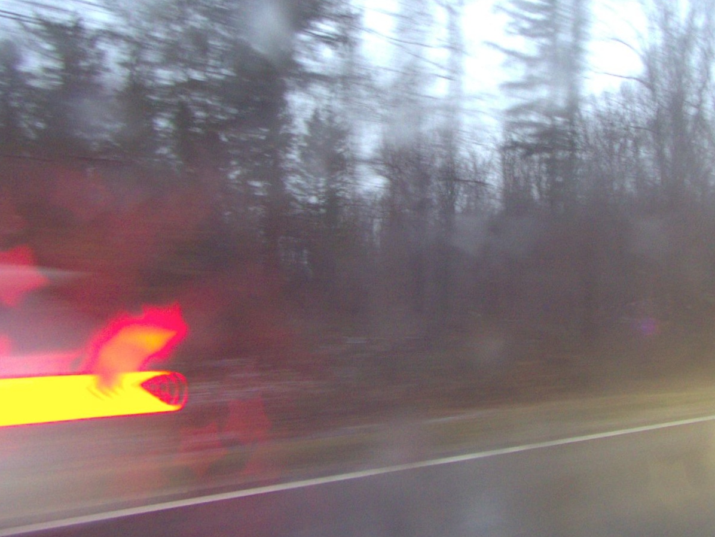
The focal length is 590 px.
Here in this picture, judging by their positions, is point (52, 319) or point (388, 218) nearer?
point (52, 319)

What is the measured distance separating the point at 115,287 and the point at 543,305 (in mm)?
12369

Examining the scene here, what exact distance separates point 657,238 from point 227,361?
18487 mm

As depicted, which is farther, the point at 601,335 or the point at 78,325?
the point at 601,335

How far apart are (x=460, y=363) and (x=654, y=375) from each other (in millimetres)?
5598

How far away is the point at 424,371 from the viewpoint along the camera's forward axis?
11.9 metres

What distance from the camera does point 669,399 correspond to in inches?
322

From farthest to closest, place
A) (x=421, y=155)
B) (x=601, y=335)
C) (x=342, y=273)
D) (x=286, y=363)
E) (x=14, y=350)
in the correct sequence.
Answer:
(x=342, y=273)
(x=601, y=335)
(x=421, y=155)
(x=286, y=363)
(x=14, y=350)

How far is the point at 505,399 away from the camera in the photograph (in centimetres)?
1191

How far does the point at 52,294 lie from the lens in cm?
242

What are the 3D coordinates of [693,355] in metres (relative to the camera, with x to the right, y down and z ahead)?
(9.08, 2.24, 15.05)

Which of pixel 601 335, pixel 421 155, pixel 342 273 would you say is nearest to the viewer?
pixel 421 155

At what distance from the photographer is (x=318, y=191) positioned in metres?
20.1

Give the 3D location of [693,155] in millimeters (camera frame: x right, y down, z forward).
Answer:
(14995, -4851, 24972)

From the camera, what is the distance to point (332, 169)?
15279 mm

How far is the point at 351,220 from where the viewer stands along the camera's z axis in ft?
65.8

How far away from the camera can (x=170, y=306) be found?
2639 millimetres

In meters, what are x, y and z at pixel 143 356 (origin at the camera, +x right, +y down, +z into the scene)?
(-0.87, 0.35, 2.50)

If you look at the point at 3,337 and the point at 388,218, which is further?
the point at 388,218

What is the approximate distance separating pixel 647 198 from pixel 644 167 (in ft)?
3.50

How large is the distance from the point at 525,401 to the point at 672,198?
30.6ft

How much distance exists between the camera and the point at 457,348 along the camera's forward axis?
12886 millimetres

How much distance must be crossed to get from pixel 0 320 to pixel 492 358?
11.9 m
